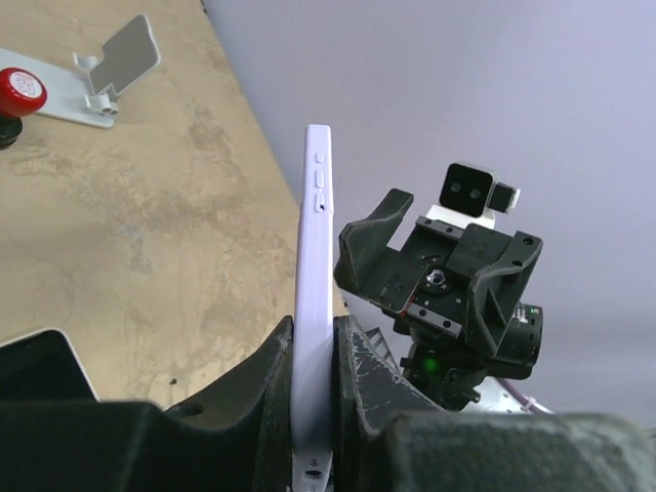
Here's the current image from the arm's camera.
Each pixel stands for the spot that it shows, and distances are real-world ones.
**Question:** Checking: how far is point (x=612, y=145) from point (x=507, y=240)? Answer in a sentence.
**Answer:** The distance is about 390 mm.

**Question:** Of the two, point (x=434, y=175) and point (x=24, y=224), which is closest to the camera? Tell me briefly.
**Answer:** Point (x=24, y=224).

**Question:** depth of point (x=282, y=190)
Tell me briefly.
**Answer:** Estimated at 766 mm.

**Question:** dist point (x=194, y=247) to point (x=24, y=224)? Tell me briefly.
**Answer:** Best guess: 185 mm.

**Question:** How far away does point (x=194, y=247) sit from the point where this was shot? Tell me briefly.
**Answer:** Depth: 549 mm.

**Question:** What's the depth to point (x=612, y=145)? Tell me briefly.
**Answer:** Estimated at 602 mm.

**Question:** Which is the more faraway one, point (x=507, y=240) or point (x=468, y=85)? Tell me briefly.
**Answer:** Probably point (x=468, y=85).

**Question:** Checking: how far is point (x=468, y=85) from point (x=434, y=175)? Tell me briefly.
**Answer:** Close to 148 mm.

